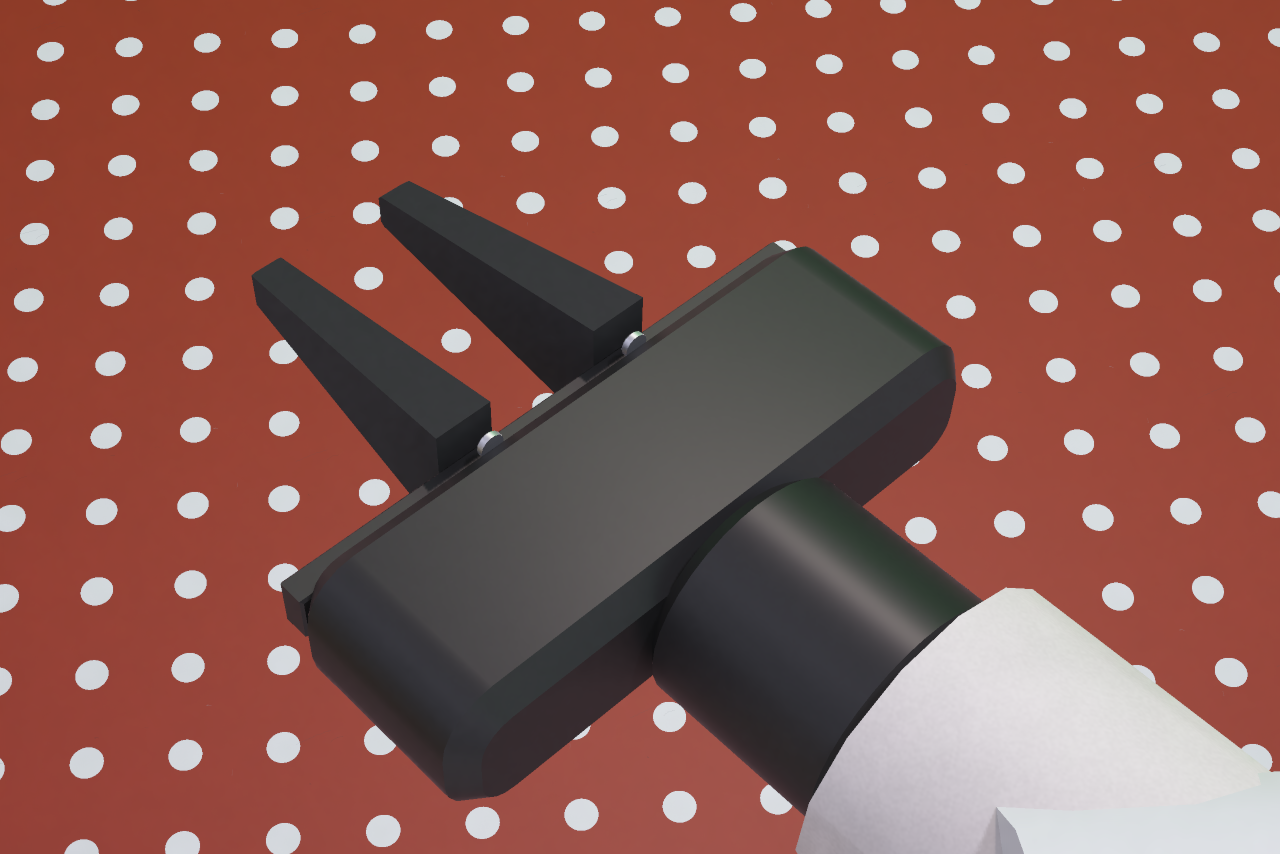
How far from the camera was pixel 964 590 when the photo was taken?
1.055 feet

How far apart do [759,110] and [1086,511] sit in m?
0.383

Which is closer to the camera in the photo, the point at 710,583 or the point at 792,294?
the point at 710,583

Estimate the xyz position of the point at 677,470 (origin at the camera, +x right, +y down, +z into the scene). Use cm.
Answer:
(0.6, 0.7, 33.8)

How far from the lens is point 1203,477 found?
4.197ft

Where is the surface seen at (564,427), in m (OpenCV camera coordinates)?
(-0.013, 0.000, 0.343)

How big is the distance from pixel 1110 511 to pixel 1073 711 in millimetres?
999

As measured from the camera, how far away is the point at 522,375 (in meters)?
1.313

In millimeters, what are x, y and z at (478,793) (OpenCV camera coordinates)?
(-26, 58, 320)

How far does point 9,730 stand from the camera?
1.171 metres

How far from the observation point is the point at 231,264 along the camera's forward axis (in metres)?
1.358

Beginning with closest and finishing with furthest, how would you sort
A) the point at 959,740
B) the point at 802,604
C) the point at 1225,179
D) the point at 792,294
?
the point at 959,740, the point at 802,604, the point at 792,294, the point at 1225,179

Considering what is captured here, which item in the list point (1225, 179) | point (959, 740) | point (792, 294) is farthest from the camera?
point (1225, 179)

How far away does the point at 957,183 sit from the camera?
4.619 ft

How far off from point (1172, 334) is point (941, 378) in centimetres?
102.8

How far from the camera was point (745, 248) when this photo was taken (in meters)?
1.373

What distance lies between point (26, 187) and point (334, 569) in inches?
45.10

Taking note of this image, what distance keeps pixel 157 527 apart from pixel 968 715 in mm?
1014

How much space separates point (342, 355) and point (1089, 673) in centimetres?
14.3

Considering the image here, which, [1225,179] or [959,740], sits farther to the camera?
[1225,179]

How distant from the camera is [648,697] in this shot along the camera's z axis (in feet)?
3.901

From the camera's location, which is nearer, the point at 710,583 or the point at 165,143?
the point at 710,583

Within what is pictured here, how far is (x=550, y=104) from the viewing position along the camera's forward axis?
144.1 cm
